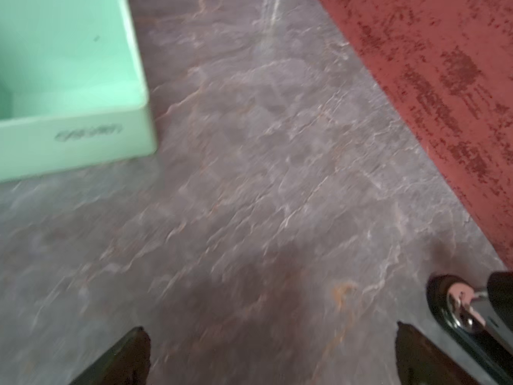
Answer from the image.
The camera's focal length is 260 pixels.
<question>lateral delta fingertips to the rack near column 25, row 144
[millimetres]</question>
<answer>Close to 128 millimetres to the left.</answer>
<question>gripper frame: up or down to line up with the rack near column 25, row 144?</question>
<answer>Shift up.</answer>
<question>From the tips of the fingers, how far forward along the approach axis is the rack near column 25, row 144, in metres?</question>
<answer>The rack near column 25, row 144 is 0.067 metres ahead.</answer>
